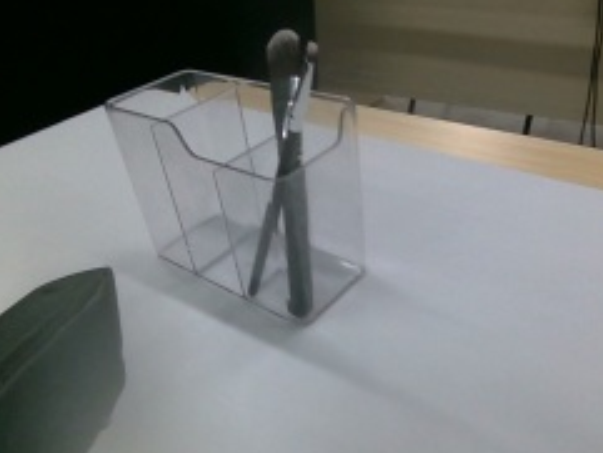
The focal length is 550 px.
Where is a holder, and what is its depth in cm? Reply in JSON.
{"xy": [256, 229], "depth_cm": 25.5}
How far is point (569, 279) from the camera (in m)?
0.286
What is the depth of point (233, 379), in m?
0.254
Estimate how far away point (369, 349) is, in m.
0.260
